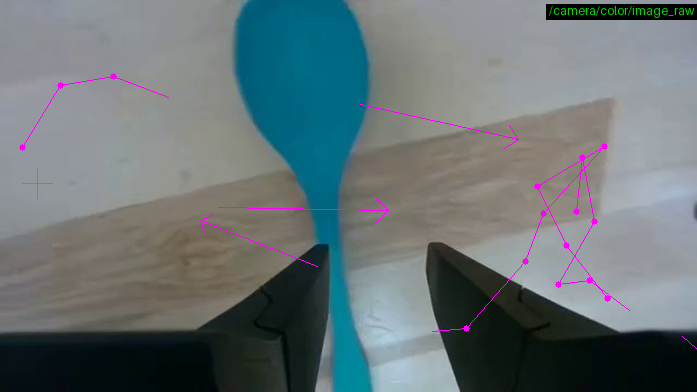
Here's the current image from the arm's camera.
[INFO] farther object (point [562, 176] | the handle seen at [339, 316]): The handle seen at [339, 316].
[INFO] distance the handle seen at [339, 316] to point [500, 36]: 118 mm.
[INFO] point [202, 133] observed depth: 111 mm.
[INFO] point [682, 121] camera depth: 121 mm.
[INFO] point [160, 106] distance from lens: 106 mm.
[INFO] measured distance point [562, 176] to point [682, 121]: 43 mm.
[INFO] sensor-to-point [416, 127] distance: 115 mm.
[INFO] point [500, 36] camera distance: 104 mm.
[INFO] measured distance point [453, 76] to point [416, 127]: 19 mm.
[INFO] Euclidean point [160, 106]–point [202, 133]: 14 mm.
